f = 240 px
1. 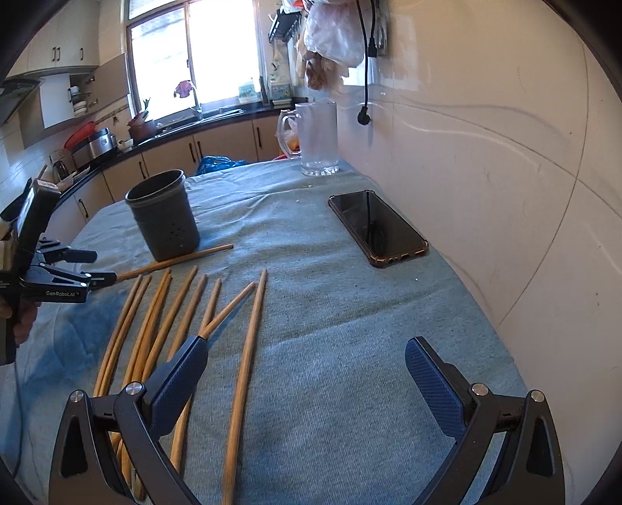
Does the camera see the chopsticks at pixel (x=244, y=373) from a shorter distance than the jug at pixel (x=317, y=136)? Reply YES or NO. YES
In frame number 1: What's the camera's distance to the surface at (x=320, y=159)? 17.3 inches
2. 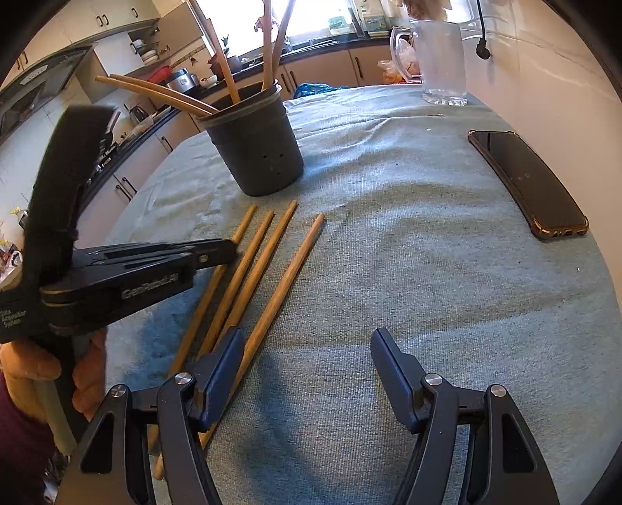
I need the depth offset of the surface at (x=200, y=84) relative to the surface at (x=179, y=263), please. 42.0 inches
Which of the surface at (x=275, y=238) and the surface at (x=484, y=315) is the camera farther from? The surface at (x=275, y=238)
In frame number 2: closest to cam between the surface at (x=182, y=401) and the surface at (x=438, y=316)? The surface at (x=182, y=401)
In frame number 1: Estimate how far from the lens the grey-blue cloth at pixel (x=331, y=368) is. 6.6 inches
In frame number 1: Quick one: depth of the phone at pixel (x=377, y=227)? 11.4 inches
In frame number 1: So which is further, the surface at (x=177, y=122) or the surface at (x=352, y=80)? The surface at (x=177, y=122)
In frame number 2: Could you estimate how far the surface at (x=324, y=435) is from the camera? 4.0 inches
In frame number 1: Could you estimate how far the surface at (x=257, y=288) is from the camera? 9.0 inches
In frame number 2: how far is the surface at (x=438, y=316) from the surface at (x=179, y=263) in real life 5.6 inches
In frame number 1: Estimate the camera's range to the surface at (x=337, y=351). 7.1 inches
